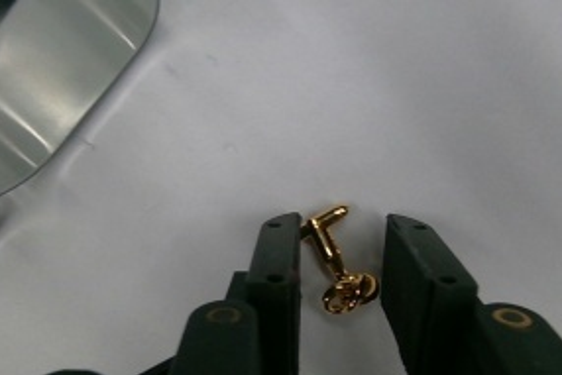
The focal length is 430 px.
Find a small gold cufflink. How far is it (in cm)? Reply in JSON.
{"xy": [337, 267], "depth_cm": 10.9}
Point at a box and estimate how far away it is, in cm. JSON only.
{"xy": [18, 108], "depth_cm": 10.2}
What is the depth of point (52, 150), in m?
0.105
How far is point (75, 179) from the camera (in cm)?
10.7
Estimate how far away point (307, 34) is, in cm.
10.1
